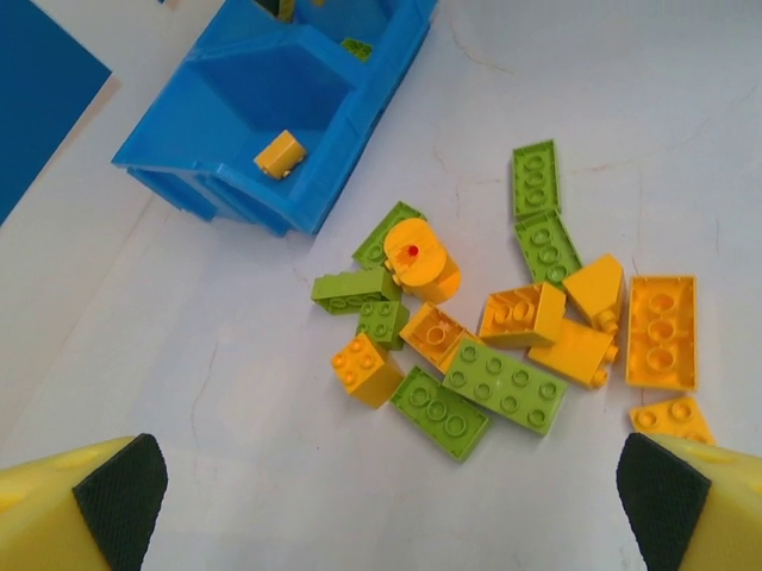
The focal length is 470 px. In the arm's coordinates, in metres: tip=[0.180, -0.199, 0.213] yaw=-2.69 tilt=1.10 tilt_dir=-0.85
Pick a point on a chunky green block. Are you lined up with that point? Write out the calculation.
Chunky green block: at (454, 422)
Where the gripper would land if lowered straight down: (574, 535)
Gap right in the picture ≈ -0.056 m
Gap up in the picture ≈ 0.065 m
Picture right, in the arm's axes = (cos(yaw), sin(yaw)) = (cos(-2.69), sin(-2.69)) = (-0.900, -0.436)
Picture up, in the arm's axes = (-sin(yaw), cos(yaw)) = (0.436, -0.900)
Move = gap right · picture right + gap up · picture up = -0.056 · (-0.900, -0.436) + 0.065 · (0.436, -0.900) = (0.079, -0.034) m
Target = tip + move = (0.180, -0.199) + (0.079, -0.034) = (0.259, -0.233) m
Distance to move = √(0.079² + (-0.034)²) = 0.086 m
Lined up (within 0.02 m)? 0.086 ≥ 0.02, so no
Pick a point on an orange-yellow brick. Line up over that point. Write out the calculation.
Orange-yellow brick: at (369, 374)
Where the gripper would land if lowered straight down: (574, 535)
Gap right in the picture ≈ -0.099 m
Gap up in the picture ≈ 0.096 m
Picture right, in the arm's axes = (cos(yaw), sin(yaw)) = (cos(-2.69), sin(-2.69)) = (-0.900, -0.436)
Picture up, in the arm's axes = (-sin(yaw), cos(yaw)) = (0.436, -0.900)
Move = gap right · picture right + gap up · picture up = -0.099 · (-0.900, -0.436) + 0.096 · (0.436, -0.900) = (0.131, -0.043) m
Target = tip + move = (0.180, -0.199) + (0.131, -0.043) = (0.311, -0.242) m
Distance to move = √(0.131² + (-0.043)²) = 0.138 m
Lined up already (within 0.02 m)? 0.138 ≥ 0.02, so no
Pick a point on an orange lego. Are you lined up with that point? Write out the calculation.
Orange lego: at (662, 300)
Where the gripper would land if lowered straight down: (574, 535)
Gap right in the picture ≈ 0.074 m
Gap up in the picture ≈ 0.110 m
Picture right, in the arm's axes = (cos(yaw), sin(yaw)) = (cos(-2.69), sin(-2.69)) = (-0.900, -0.436)
Picture up, in the arm's axes = (-sin(yaw), cos(yaw)) = (0.436, -0.900)
Move = gap right · picture right + gap up · picture up = 0.074 · (-0.900, -0.436) + 0.110 · (0.436, -0.900) = (-0.019, -0.131) m
Target = tip + move = (0.180, -0.199) + (-0.019, -0.131) = (0.161, -0.330) m
Distance to move = √((-0.019)² + (-0.131)²) = 0.132 m
Lined up (within 0.02 m)? 0.132 ≥ 0.02, so no
